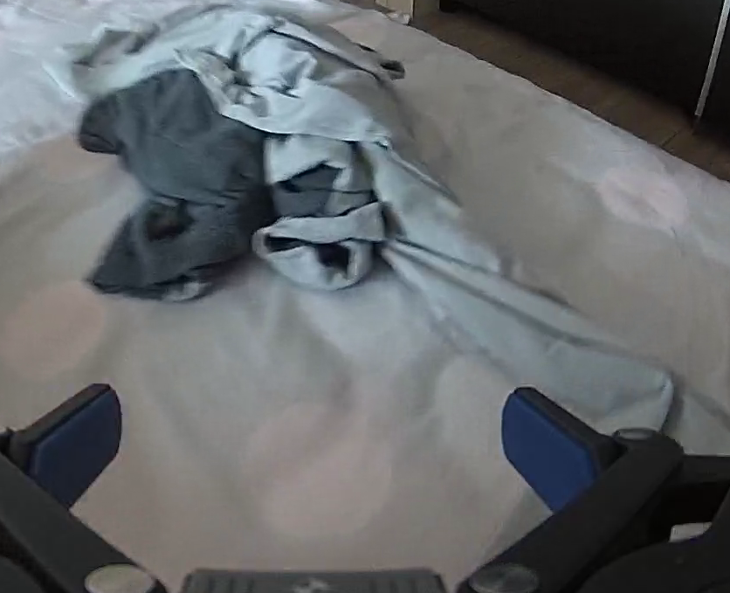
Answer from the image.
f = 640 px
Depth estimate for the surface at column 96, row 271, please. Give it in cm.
~39.4 cm.
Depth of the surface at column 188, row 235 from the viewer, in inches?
~15.4 in.
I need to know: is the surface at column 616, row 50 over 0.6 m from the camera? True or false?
True.
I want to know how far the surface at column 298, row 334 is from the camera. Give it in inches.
~14.6 in.
